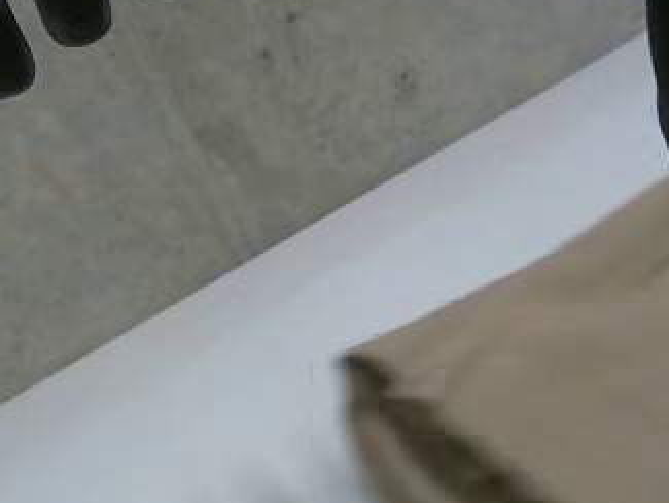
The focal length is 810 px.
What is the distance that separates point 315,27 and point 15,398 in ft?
1.33

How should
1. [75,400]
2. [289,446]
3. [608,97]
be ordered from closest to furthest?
1. [289,446]
2. [75,400]
3. [608,97]

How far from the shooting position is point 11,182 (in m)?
0.63

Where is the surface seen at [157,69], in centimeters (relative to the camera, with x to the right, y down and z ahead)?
(-14.7, -15.1, 67.1)

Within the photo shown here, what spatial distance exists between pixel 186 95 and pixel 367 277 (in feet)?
0.88

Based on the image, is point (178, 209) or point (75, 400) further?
point (178, 209)

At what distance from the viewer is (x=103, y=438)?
1.511ft

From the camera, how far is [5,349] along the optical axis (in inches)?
25.28

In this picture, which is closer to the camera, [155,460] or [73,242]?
[155,460]

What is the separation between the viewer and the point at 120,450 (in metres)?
0.43

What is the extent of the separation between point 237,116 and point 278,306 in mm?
226

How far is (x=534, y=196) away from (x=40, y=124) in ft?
1.27

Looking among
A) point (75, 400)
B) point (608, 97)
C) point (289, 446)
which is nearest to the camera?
point (289, 446)

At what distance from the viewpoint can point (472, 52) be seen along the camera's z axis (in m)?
0.79

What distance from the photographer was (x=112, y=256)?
66.9 cm

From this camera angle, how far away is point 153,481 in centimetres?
37.5

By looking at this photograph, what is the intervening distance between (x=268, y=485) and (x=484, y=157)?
1.364 ft

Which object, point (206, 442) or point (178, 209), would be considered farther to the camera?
point (178, 209)

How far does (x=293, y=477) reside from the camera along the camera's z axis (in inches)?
12.59

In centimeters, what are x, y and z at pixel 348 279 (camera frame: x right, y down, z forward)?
(0.9, 1.9, 53.0)

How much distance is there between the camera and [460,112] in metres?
0.79

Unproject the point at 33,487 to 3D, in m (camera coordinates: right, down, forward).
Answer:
(-0.166, 0.130, 0.436)

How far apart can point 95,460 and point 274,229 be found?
329 millimetres
